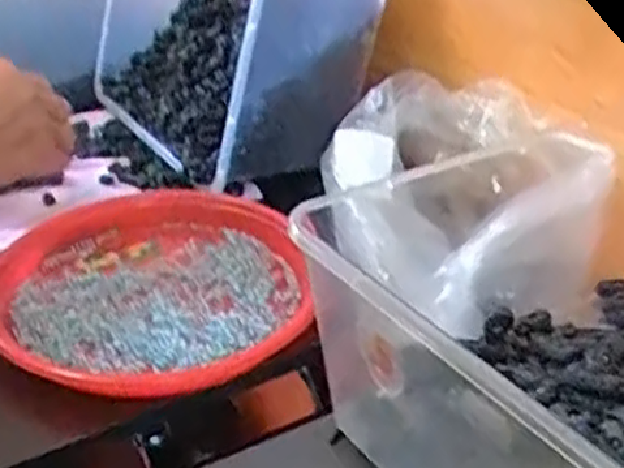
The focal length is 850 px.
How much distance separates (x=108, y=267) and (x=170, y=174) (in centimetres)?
15.9

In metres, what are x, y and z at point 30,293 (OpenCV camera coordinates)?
(-0.206, 0.044, 0.617)

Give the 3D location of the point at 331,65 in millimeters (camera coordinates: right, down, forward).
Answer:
(18, -152, 774)

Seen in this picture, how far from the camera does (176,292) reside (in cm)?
62.6

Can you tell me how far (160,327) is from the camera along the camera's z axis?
1.909 feet

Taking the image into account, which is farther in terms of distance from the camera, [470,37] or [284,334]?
[470,37]

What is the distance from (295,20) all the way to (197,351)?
30.9cm

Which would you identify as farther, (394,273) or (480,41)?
(480,41)

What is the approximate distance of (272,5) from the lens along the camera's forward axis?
0.694 meters

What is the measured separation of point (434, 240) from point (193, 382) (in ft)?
0.651

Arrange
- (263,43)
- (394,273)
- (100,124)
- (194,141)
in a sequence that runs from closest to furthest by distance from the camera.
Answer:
(394,273) → (263,43) → (194,141) → (100,124)

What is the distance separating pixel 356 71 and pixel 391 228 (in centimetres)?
23.8

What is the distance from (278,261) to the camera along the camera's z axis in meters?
0.666

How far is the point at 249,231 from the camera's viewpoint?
70.5 cm

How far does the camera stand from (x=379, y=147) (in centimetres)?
69.6

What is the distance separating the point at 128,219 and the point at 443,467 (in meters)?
0.385

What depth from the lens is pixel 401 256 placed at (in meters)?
0.608

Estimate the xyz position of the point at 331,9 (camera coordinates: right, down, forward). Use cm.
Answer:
(1.7, -19.5, 74.7)

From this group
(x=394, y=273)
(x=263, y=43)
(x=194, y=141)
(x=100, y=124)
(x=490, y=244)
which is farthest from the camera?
(x=100, y=124)

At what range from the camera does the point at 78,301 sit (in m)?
0.612

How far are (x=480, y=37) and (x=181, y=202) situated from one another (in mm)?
299

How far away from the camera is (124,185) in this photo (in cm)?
81.3
